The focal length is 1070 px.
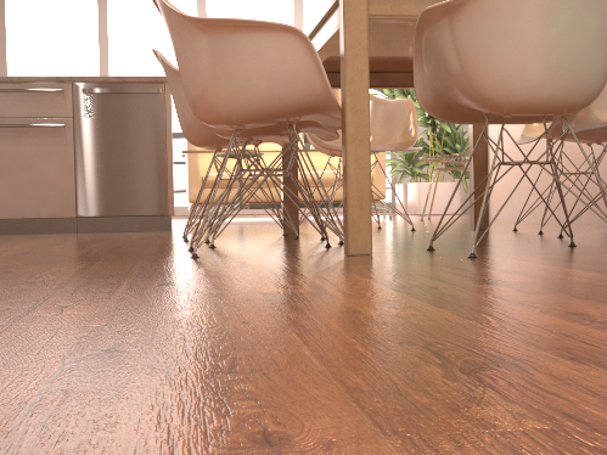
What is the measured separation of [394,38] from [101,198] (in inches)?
104

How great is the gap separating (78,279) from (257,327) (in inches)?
43.7

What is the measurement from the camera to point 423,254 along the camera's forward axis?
10.5ft

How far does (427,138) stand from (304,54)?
24.4ft

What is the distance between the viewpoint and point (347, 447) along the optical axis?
0.74 metres

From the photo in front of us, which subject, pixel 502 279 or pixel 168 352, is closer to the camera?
pixel 168 352

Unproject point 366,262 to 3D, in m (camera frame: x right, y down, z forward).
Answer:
(0.17, 0.09, 2.88)

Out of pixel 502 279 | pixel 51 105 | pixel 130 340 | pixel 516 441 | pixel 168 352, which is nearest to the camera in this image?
pixel 516 441

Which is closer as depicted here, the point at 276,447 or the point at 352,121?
the point at 276,447

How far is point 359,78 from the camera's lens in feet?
10.5

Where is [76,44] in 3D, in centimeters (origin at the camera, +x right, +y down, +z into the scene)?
(-234, -189, 1123)

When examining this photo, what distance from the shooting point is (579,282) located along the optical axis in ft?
6.77

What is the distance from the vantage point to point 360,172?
322cm

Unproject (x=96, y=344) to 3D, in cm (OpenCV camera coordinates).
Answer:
(-25, 14, 131)

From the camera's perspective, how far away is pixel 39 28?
1118 cm

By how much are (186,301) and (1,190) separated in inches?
181

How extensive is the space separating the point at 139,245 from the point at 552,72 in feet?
6.51

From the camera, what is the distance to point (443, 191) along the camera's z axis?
33.0 feet

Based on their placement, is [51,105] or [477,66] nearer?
[477,66]

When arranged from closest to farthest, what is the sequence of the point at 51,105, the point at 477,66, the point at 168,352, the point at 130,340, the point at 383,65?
the point at 168,352, the point at 130,340, the point at 477,66, the point at 383,65, the point at 51,105

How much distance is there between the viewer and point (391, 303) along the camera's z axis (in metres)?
1.74

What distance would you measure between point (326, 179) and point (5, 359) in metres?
8.51

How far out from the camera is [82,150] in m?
6.22
